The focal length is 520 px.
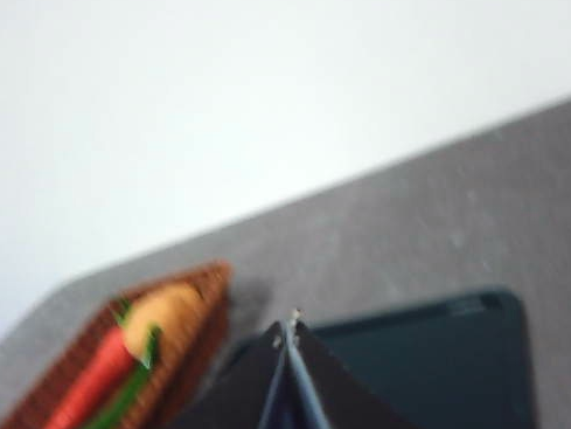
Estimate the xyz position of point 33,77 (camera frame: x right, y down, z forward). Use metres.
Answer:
(-0.397, -0.215, 0.842)

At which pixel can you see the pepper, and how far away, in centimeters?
(125, 393), 50.0 centimeters

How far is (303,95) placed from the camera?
0.751 metres

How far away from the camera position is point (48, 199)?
949 millimetres

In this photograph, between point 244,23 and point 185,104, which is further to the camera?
point 185,104

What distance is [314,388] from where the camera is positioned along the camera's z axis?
0.093 meters

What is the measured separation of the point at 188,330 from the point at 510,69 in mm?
509

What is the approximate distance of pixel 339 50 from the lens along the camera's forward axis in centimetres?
71.0

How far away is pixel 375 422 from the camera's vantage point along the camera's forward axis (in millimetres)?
82

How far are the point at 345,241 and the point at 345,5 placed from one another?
0.991ft

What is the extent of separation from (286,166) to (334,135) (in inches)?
3.59

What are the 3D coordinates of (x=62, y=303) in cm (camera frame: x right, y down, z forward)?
(-40.5, 16.2, 95.7)

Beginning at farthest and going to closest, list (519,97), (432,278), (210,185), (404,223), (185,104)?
1. (210,185)
2. (185,104)
3. (519,97)
4. (404,223)
5. (432,278)

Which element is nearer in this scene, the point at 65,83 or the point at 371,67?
the point at 371,67

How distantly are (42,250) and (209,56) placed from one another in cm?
52.5

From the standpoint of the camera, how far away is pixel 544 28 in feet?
2.107

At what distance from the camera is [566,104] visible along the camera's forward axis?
675 mm

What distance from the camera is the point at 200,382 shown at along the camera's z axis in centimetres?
50.5
